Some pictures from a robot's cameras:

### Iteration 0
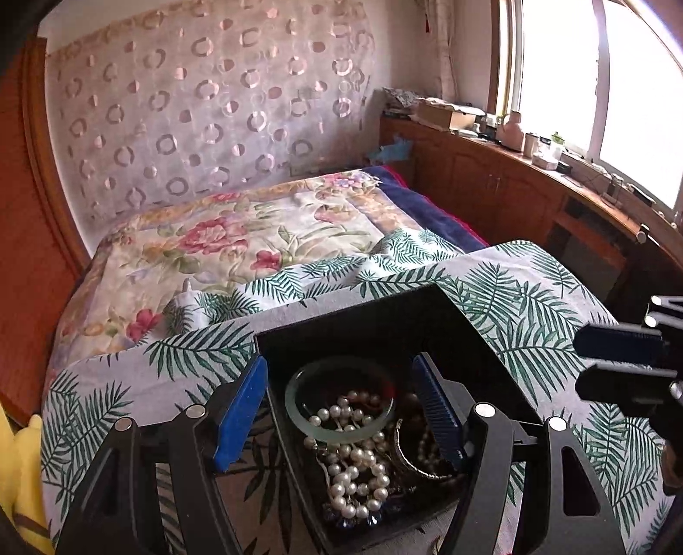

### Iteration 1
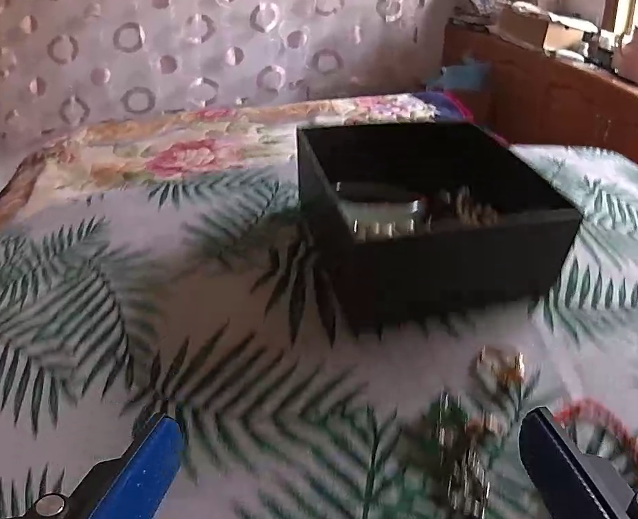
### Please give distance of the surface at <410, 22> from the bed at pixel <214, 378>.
approximately 220.5 cm

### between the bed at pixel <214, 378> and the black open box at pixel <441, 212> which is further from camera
the black open box

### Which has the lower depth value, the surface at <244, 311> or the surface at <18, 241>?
the surface at <244, 311>

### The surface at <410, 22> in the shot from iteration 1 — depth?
approximately 190.4 cm

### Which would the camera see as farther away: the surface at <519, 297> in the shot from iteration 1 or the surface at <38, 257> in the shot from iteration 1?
the surface at <38, 257> in the shot from iteration 1

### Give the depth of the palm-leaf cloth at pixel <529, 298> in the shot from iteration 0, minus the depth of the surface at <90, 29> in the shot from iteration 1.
-127.3 cm

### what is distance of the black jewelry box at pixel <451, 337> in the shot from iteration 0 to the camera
approximately 16.9 cm

